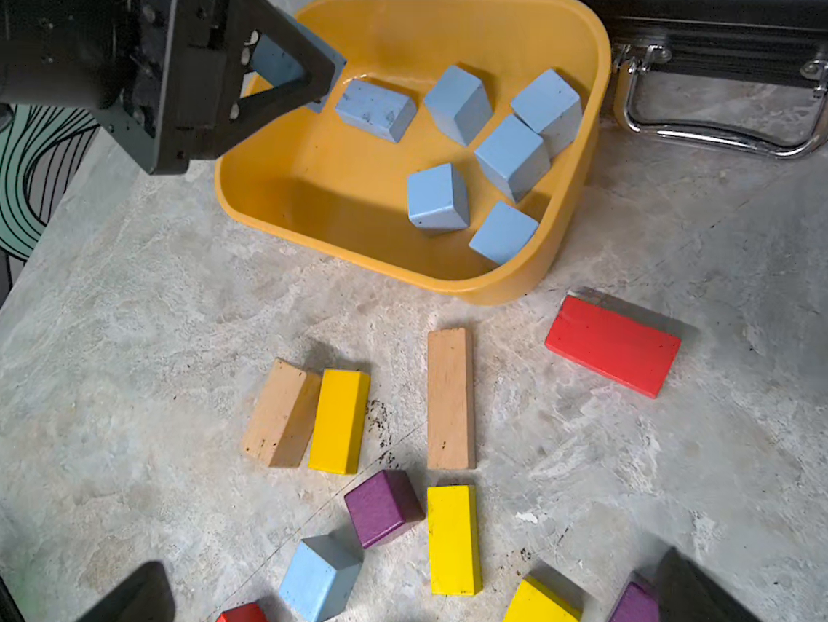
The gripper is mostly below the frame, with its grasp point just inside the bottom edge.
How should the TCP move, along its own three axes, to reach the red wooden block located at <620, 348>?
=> 11.0 cm right; 4.1 cm down; 15.4 cm forward
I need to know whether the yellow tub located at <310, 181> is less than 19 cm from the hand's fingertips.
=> no
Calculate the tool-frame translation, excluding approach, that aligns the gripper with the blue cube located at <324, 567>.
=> 4.3 cm left; 15.0 cm down
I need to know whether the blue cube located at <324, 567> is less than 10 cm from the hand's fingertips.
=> no
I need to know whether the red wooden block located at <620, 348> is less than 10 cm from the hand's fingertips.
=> no
